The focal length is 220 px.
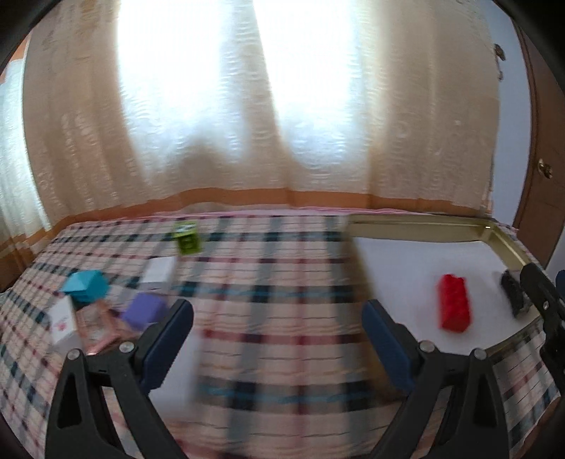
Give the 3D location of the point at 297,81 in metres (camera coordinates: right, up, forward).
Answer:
(0.030, 0.230, 0.247)

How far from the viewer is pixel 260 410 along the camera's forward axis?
119mm

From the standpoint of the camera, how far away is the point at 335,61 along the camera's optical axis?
0.217 m

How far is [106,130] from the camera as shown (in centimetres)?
26.7

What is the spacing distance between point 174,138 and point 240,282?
0.285 meters

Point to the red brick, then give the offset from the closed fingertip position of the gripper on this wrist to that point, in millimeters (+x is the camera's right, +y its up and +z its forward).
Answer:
[455, 303], offset (171, -24, 18)

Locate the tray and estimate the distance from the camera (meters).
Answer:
(417,223), 0.245 meters

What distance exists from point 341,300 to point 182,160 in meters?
0.350

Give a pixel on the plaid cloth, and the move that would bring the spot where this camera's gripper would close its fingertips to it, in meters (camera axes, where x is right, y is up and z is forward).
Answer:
(268, 318), offset (-0.007, -0.036, 0.061)

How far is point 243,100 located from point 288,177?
147 mm

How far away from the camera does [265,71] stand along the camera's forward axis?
0.237 meters

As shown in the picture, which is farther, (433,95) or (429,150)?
(429,150)

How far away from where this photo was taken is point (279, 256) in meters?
0.267

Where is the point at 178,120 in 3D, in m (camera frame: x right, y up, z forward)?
(-0.173, 0.214, 0.310)

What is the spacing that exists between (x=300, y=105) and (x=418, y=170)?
9.18 inches

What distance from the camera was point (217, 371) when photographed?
0.145 meters

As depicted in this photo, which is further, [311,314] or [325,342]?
[311,314]

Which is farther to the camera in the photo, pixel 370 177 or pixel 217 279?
pixel 370 177

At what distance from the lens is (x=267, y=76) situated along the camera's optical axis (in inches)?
9.56

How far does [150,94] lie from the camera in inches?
9.97
